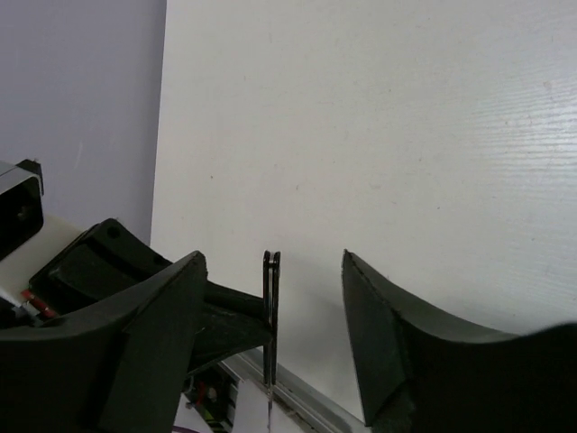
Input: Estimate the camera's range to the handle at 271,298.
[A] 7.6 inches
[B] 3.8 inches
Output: [A] 7.6 inches
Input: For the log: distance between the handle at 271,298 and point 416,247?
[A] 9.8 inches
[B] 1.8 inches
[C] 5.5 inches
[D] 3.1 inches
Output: [C] 5.5 inches
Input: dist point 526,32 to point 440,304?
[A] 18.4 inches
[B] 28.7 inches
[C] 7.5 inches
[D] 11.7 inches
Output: [C] 7.5 inches
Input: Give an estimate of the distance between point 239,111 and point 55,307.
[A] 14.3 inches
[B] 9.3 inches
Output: [A] 14.3 inches
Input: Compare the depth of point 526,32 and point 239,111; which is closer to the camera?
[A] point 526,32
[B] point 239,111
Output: [A] point 526,32
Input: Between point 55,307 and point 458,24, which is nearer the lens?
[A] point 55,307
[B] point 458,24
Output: [A] point 55,307
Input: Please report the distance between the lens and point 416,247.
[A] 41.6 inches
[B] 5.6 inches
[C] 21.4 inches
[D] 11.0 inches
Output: [D] 11.0 inches
